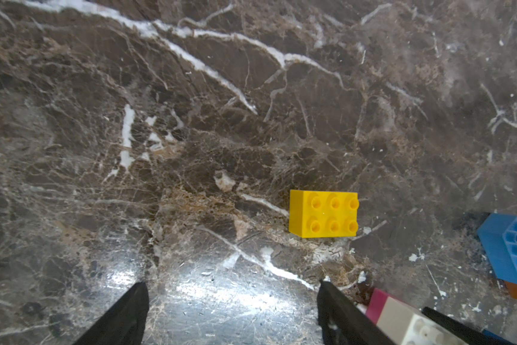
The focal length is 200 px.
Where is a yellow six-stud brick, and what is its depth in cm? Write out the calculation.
Location: (323, 213)
Opposite edges: (289, 213), (357, 216)
Apparent size = sqrt((357 - 289)**2 + (216 - 213)**2) = 68 px
Real size ~ 5.1 cm
Depth = focal length * real size / apparent size = 200 * 5.1 / 68 = 15.0 cm
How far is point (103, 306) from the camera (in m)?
0.131
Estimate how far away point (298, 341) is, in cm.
16.6
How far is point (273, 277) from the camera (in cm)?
16.0
